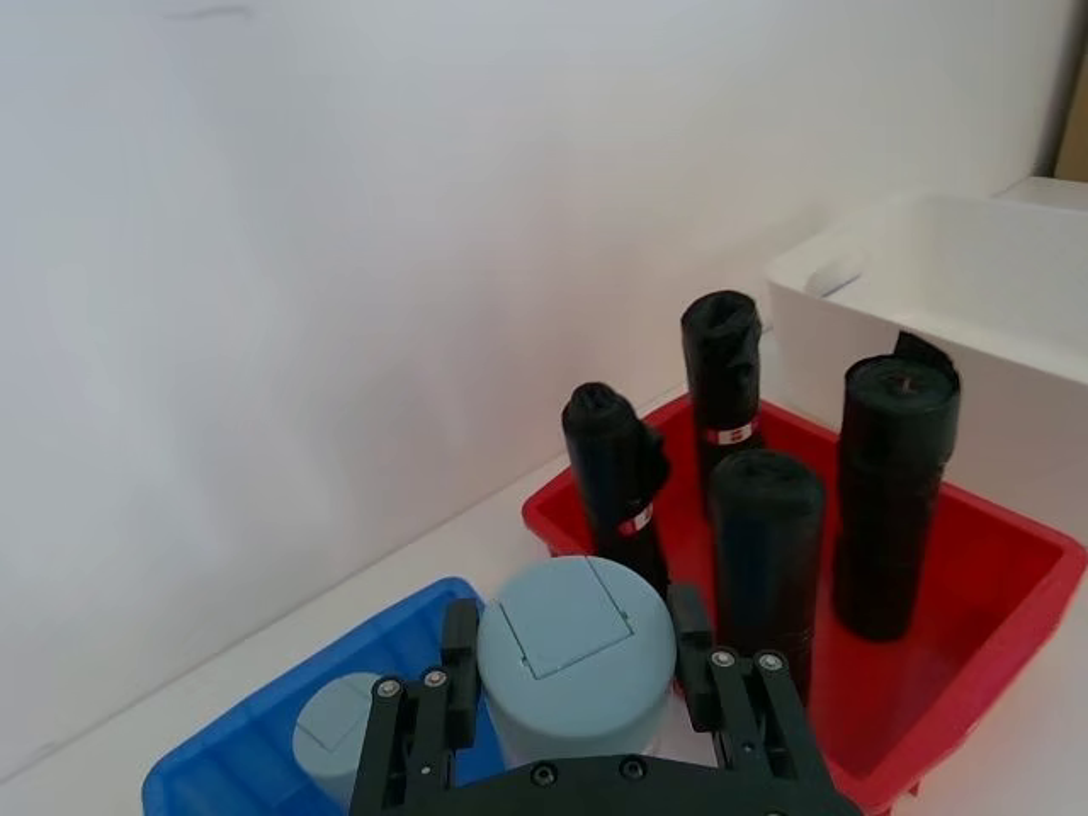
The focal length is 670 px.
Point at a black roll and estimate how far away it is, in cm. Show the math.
Position in the image: (617, 454)
Edges: (581, 500), (665, 479)
Size in pixels = √((665 - 581)² + (500 - 479)²) = 87 px
Actual size ≈ 4.5 cm
Distance = focal length × actual size / size in pixels = 670 × 4.5 / 87 = 34.7 cm
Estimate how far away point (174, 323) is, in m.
0.353
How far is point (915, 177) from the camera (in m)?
0.684
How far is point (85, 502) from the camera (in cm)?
36.0
